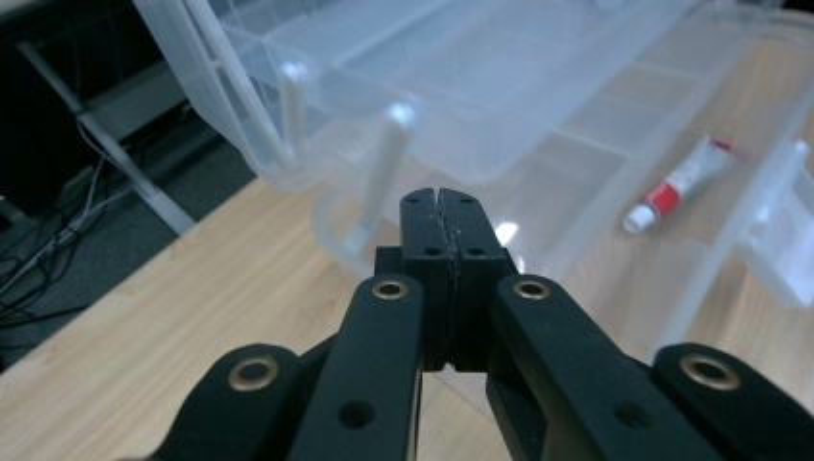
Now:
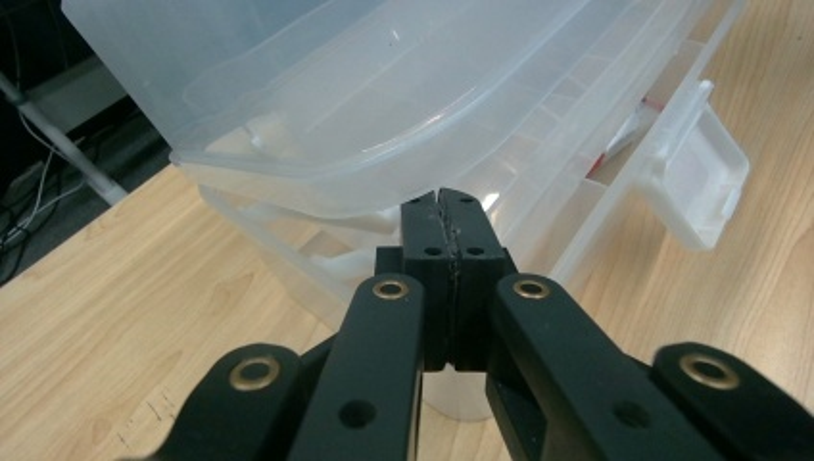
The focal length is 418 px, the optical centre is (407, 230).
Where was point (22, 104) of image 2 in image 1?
[81, 114]
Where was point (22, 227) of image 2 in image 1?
[72, 229]
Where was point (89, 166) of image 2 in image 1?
[137, 172]
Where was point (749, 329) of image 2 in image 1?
out of view
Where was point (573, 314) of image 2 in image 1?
on the gripper
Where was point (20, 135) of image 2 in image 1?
[75, 142]
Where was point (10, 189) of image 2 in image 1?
[63, 192]
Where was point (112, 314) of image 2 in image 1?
[203, 332]
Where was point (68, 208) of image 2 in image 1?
[115, 212]
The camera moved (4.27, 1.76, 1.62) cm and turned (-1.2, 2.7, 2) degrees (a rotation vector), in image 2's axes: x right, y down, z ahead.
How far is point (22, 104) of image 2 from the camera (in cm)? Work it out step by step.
In image 1: (81, 114)
Lens distortion: small
With the camera's turn undone = (81, 114) rotated by (1.2, -2.7, -2) degrees = (42, 112)
Shift in x = 42 - 22 = 20 px
Pixels from centre = 42 - 407 = -365 px
Depth = (focal length * move right - pixels from centre * move ahead) / shift = (418 * 4.27 - (-365) * 1.62) / 20 = (1784.86 - (-591.3)) / 20 = 2376.16 / 20 = 118.8 cm
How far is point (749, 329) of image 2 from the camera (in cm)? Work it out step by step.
In image 1: out of view, so can't triangulate
Depth by eye ≈ 22.0 cm
